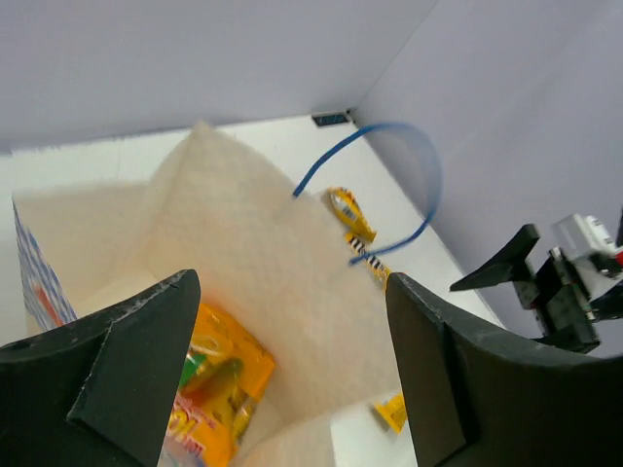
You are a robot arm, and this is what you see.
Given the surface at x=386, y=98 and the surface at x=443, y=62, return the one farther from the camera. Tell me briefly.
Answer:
Probably the surface at x=386, y=98.
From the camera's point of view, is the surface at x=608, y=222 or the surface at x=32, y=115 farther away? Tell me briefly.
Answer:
the surface at x=608, y=222
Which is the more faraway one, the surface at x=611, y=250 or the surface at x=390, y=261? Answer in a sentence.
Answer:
It's the surface at x=390, y=261.
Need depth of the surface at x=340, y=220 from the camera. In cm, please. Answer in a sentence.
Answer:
I'd say 71.6 centimetres.
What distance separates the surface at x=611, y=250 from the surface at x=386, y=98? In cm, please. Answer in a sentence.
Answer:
I get 64.6 centimetres.
